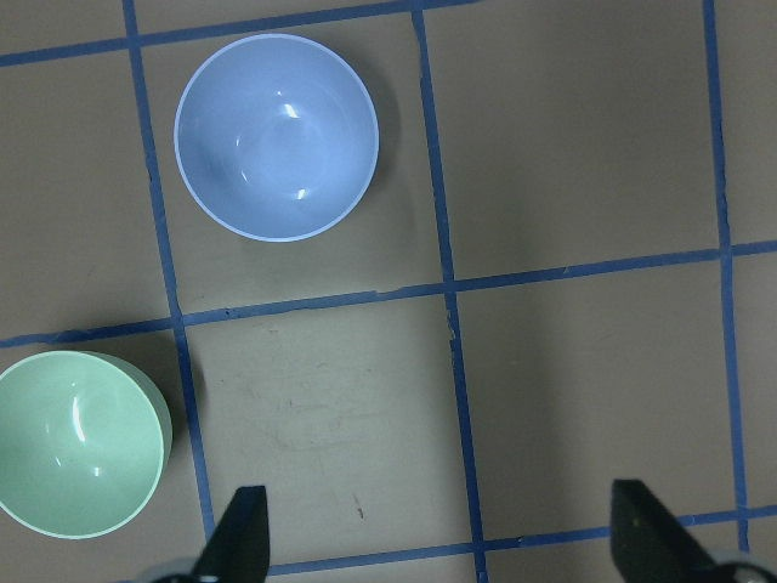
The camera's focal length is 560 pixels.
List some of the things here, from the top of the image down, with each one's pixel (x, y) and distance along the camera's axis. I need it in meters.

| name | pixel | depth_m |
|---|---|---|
| blue bowl | [276, 136] | 0.468 |
| light green cup | [85, 437] | 0.501 |

